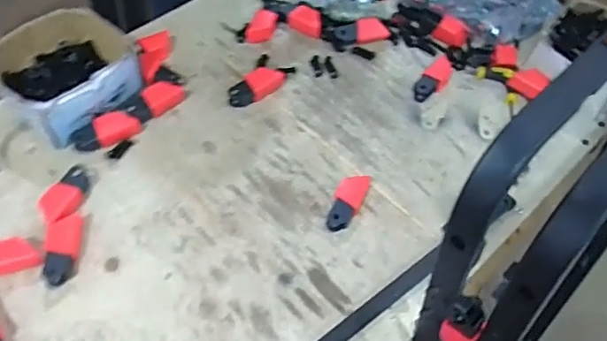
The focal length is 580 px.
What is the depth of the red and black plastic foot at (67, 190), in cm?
71.8
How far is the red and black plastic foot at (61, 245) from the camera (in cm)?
67.8
